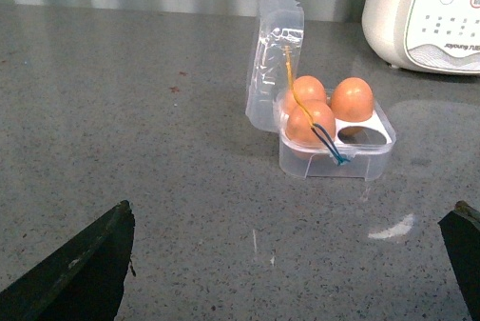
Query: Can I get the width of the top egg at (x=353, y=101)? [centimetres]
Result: 4.0 centimetres
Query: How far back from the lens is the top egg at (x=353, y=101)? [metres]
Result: 0.345 metres
